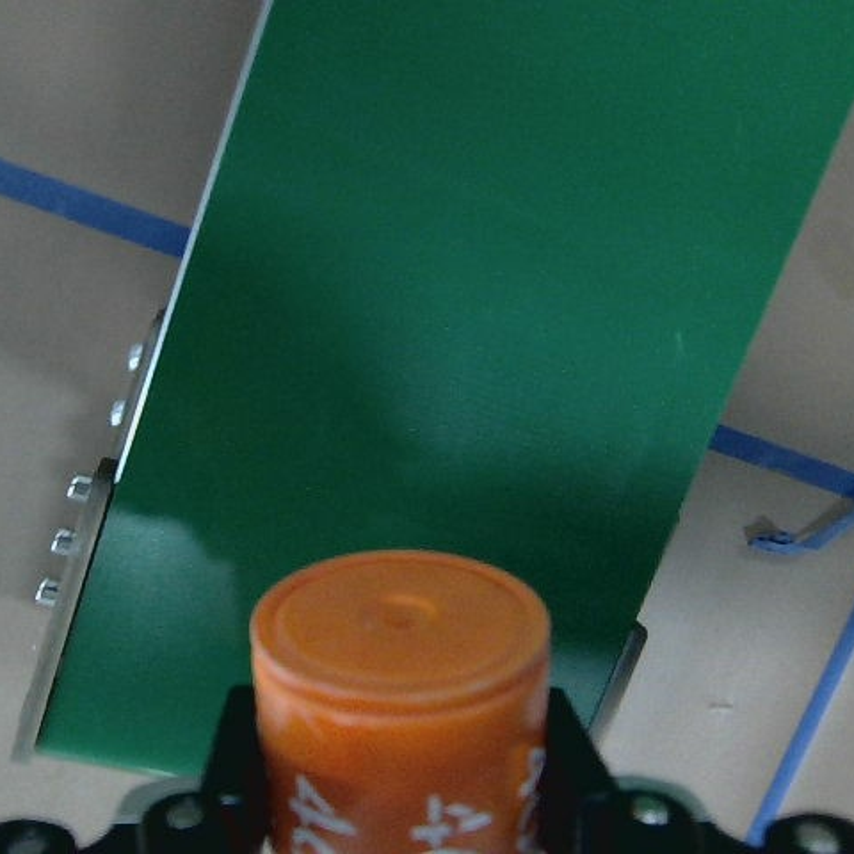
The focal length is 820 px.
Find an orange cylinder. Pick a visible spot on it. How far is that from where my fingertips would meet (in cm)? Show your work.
Where the fingertips would meet: pixel (402, 725), depth ≈ 16.0 cm
Orange cylinder: pixel (401, 712), depth ≈ 12.1 cm
Ahead = object depth - fingertip depth = 12.1 - 16.0 = -3.9 cm
Right of the fingertips ≈ -0.3 cm
Down from the fingertips ≈ -1.6 cm
Distance = √(ahead² + right² + down²) = √((-3.9)² + (-0.3)² + (-1.6)²) = 4.2 cm
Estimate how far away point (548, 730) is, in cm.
13.9
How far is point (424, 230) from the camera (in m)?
0.200
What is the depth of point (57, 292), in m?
0.258
